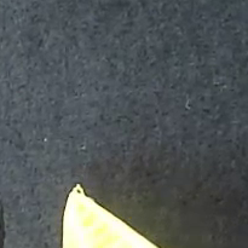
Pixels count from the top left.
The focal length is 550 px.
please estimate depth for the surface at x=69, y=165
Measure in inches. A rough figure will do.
6 inches
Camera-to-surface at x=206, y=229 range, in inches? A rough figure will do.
6 inches
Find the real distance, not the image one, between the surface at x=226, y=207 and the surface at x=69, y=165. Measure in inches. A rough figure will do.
2 inches
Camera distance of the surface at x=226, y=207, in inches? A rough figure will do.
6 inches
